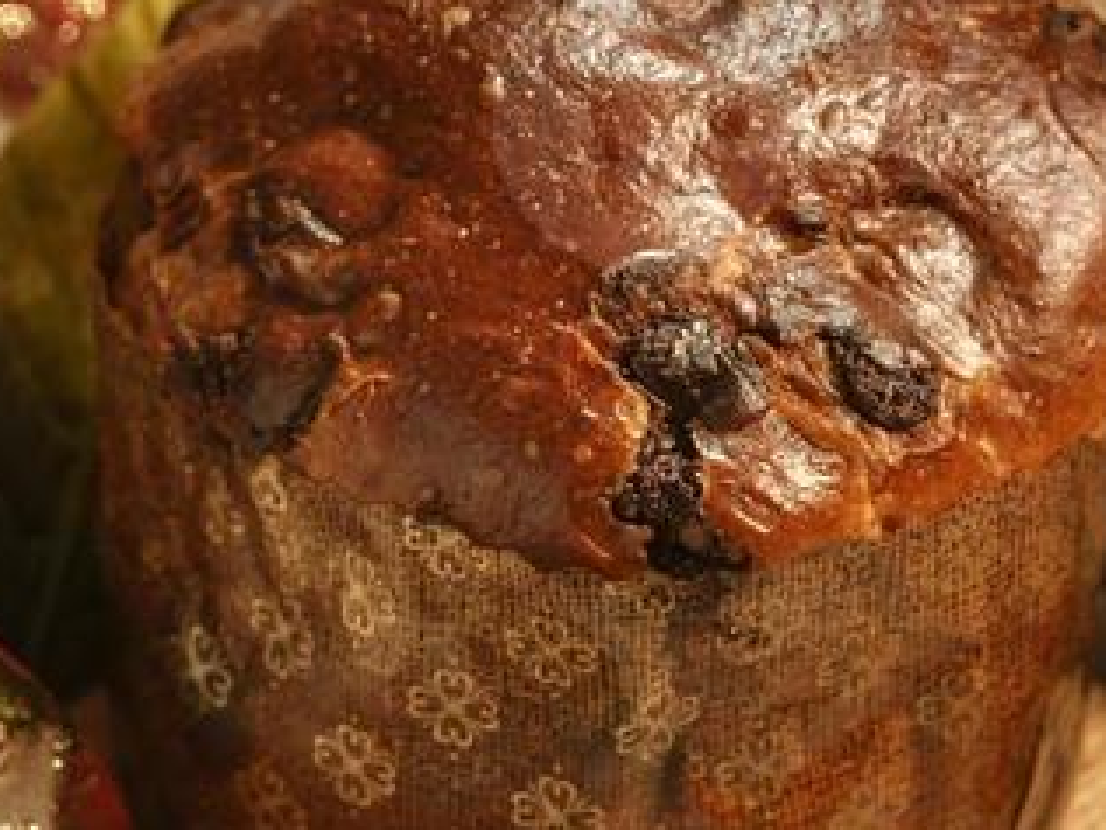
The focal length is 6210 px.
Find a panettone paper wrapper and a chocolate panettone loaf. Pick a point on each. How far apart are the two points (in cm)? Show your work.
Panettone paper wrapper: pixel (586, 751), depth ≈ 76.5 cm
Chocolate panettone loaf: pixel (621, 422), depth ≈ 74.9 cm
Offset across the image ≈ 4.1 cm
Depth offset = 76.5 - 74.9 = 1.6 cm
Straight-line distance = √(offset across the image² + depth offset²) = √(4.1² + 1.6²) = 4.4 cm
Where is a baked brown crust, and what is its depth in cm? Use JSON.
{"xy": [642, 197], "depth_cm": 76.4}
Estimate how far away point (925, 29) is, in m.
0.79
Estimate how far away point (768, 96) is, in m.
0.77
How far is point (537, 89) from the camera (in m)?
0.77
